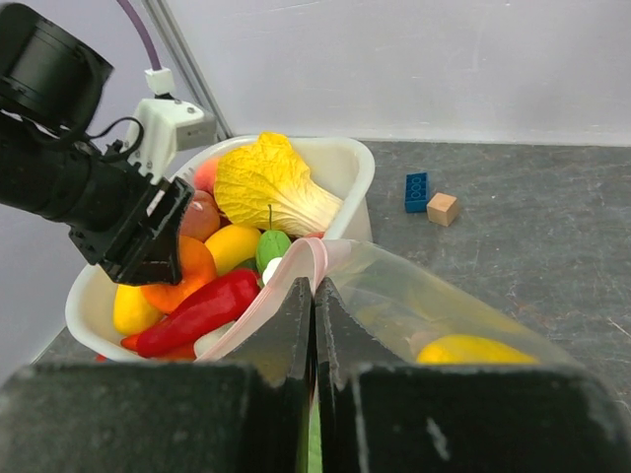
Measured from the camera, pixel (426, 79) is 673 mm away.
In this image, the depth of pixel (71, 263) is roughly 741 mm.
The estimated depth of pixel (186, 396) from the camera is 32 mm.
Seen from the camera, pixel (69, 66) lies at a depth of 272 mm.
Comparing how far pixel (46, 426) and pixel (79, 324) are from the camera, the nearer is pixel (46, 426).
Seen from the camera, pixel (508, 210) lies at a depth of 560 mm.
